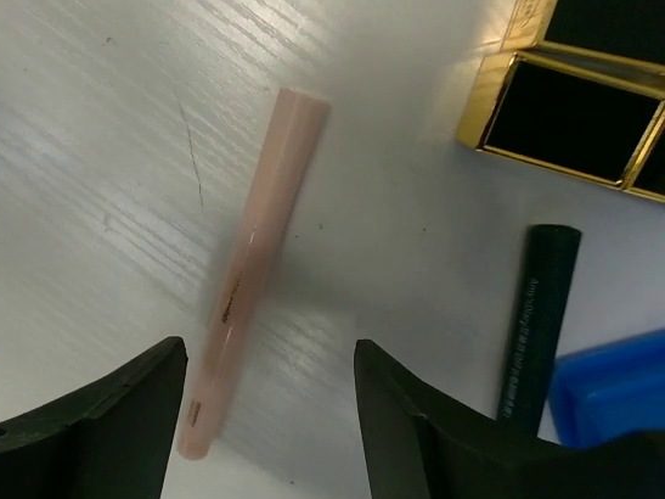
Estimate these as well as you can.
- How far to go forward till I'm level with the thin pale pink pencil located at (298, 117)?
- 4.0 centimetres
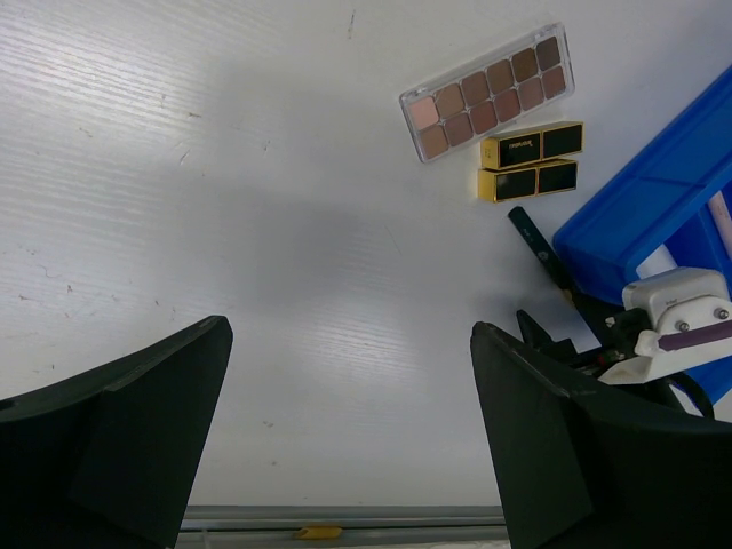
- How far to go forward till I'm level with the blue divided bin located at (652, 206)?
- 17.4 centimetres
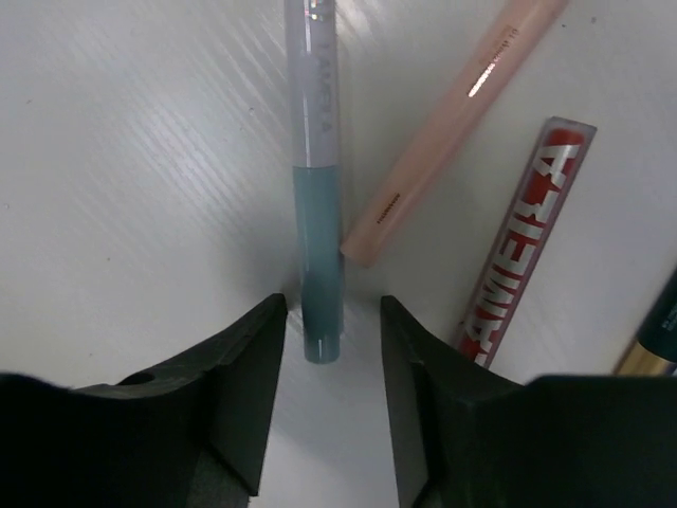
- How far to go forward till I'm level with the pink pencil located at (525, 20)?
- 3.9 centimetres
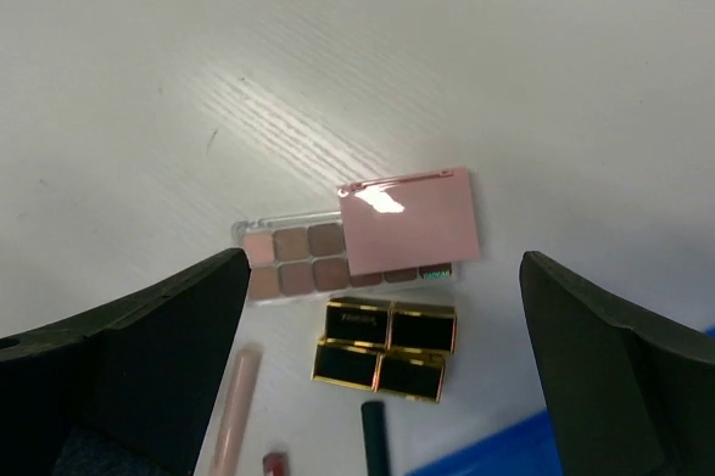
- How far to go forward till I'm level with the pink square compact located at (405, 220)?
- 8.0 centimetres
